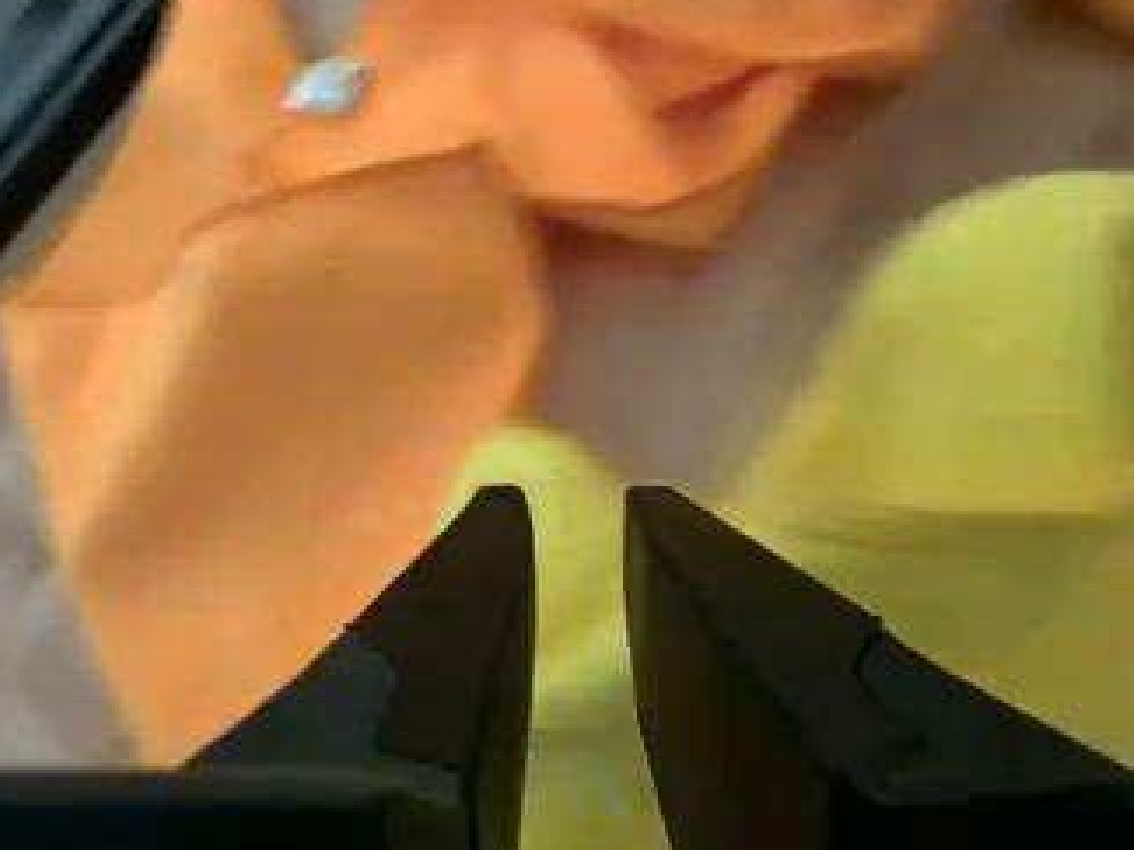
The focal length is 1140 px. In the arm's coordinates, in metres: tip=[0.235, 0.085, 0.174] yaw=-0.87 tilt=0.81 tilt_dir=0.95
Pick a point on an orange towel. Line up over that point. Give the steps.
Orange towel: pixel (295, 362)
Spot straight below the gripper: (717, 719)
Gap right in the picture ≈ -0.095 m
Gap up in the picture ≈ 0.086 m
Picture right, in the arm's axes = (cos(yaw), sin(yaw)) = (cos(-0.87), sin(-0.87)) = (0.645, -0.764)
Picture up, in the arm's axes = (-sin(yaw), cos(yaw)) = (0.764, 0.645)
Move = gap right · picture right + gap up · picture up = -0.095 · (0.645, -0.764) + 0.086 · (0.764, 0.645) = (0.004, 0.128) m
Goal = tip + move = (0.235, 0.085) + (0.004, 0.128) = (0.239, 0.213) m
Length of the move = √(0.004² + 0.128²) = 0.128 m
Lined up already (within 0.02 m)? 0.128 ≥ 0.02, so no
